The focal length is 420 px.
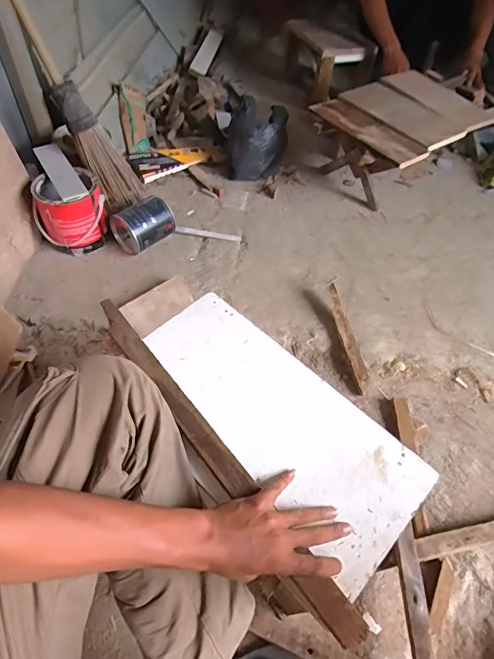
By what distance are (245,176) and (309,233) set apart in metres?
0.307

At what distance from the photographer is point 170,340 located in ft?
2.082

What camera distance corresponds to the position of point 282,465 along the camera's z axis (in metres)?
0.525

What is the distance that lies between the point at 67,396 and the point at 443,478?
698 millimetres

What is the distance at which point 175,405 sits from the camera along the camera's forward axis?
0.546 m

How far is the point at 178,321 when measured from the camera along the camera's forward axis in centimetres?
65.6

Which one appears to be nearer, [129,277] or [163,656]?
[163,656]

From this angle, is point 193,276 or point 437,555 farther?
point 193,276

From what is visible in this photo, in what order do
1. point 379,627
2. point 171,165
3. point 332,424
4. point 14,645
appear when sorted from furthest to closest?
point 171,165 → point 379,627 → point 332,424 → point 14,645

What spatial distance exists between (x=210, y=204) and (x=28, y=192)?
478mm

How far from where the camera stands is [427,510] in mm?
753

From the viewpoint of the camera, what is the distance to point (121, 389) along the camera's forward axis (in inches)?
17.03

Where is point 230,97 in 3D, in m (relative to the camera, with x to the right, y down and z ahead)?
(-0.066, -0.909, 1.648)

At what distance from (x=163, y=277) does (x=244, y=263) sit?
21.0 centimetres

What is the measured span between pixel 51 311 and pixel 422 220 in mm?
1029

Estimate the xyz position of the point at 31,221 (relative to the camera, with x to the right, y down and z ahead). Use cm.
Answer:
(-54.3, -27.1, 105.9)

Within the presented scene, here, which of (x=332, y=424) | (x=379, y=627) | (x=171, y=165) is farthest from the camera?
(x=171, y=165)

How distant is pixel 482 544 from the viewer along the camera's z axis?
2.337 feet

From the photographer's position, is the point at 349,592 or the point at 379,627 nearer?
the point at 349,592

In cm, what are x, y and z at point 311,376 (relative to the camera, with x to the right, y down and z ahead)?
(9.3, 6.8, 60.8)

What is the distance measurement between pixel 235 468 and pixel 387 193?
1099mm

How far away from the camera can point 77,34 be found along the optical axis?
1.289 m

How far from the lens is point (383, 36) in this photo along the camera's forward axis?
1.487 metres
